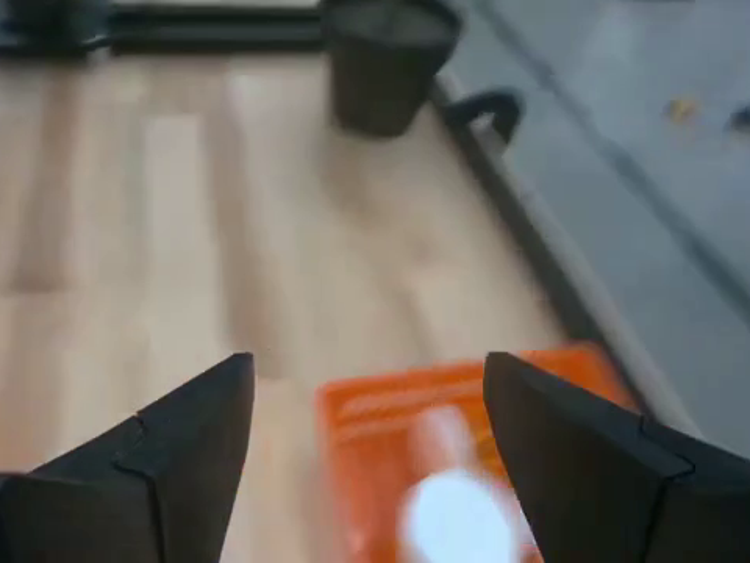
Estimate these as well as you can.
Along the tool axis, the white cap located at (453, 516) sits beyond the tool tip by 61 millimetres.
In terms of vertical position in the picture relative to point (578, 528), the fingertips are further up.
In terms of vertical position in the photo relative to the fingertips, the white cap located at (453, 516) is further down.
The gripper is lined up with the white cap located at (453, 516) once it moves 41 millimetres to the right and 101 millimetres down.
